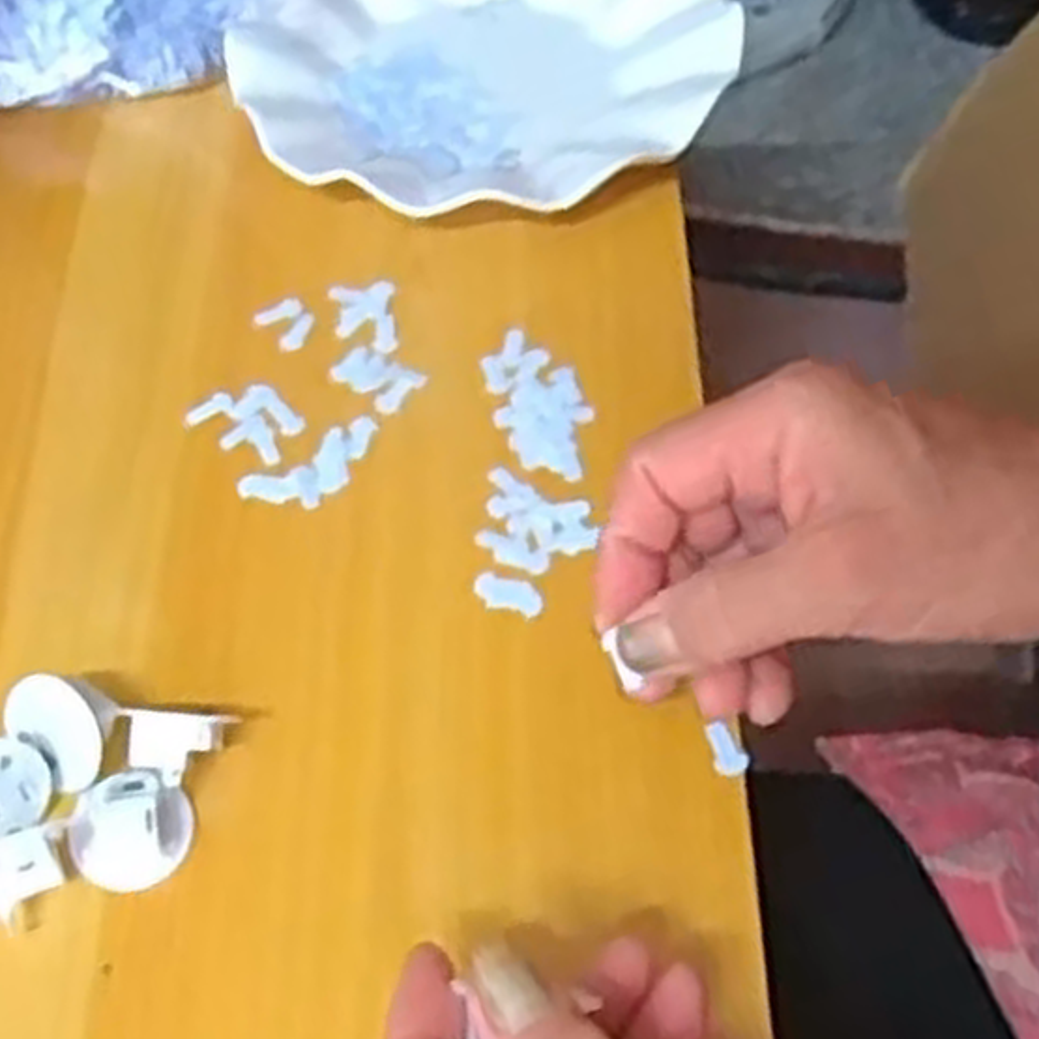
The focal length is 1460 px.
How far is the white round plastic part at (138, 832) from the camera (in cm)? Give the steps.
Edges: (64, 830), (196, 830)
Physical span ≈ 3.4 cm
Span in the image = 196 − 64 = 132 px
Depth = focal length × physical span ÷ span in the image = 1460 × 3.4 ÷ 132 = 37.6 cm
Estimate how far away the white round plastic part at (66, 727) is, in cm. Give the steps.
Edges: (17, 681), (101, 774)
Physical span ≈ 3.4 cm
Span in the image = √((101 − 17)² + (774 − 681)²) = 125 px
Depth = focal length × physical span ÷ span in the image = 1460 × 3.4 ÷ 125 = 39.7 cm
